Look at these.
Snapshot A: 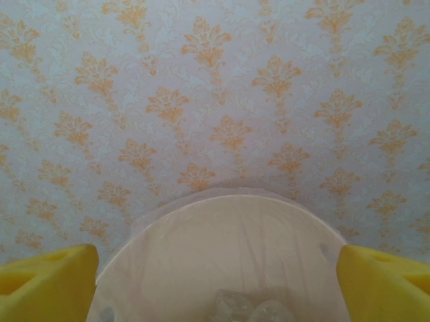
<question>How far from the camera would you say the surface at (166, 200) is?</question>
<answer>43.3 centimetres</answer>
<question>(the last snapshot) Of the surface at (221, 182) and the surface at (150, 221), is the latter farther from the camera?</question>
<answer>No</answer>
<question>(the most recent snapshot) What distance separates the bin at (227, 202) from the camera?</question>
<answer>33.0 centimetres</answer>
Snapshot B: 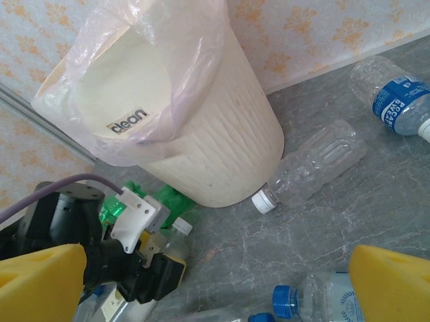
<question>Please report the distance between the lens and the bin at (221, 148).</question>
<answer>34.7 centimetres</answer>
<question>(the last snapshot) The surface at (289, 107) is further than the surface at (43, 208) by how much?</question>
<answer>24.0 centimetres</answer>
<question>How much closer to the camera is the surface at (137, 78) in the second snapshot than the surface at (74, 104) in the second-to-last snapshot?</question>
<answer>10.5 centimetres</answer>
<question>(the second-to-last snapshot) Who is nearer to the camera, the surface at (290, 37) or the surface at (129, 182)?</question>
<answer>The surface at (290, 37)</answer>
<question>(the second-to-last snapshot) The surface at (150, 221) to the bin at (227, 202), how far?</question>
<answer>9.9 centimetres</answer>
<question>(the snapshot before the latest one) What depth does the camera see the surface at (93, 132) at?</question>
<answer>37.0 centimetres</answer>
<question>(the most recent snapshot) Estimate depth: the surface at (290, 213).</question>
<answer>37.5 centimetres</answer>
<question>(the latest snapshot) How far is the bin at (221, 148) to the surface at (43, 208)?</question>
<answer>21.1 centimetres</answer>
